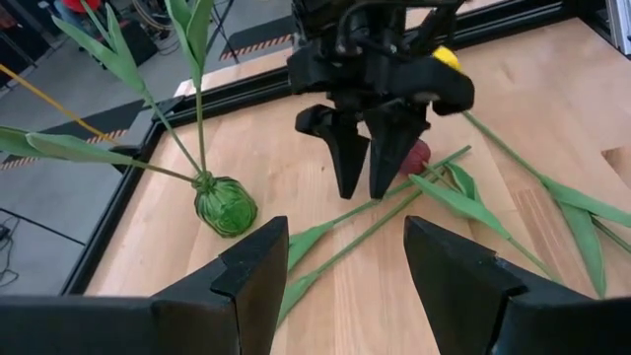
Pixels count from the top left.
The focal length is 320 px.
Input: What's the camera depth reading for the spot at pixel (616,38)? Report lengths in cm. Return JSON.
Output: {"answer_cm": 40.2}
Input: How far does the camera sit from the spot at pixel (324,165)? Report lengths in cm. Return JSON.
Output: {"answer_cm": 43.6}
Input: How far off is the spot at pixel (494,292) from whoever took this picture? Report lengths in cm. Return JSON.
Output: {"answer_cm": 6.0}
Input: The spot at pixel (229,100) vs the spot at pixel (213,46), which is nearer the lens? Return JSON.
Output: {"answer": "spot at pixel (229,100)"}
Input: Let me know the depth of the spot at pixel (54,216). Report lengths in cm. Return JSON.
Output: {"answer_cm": 220.8}
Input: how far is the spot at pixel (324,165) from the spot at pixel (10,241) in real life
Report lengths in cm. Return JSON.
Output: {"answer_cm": 279.2}
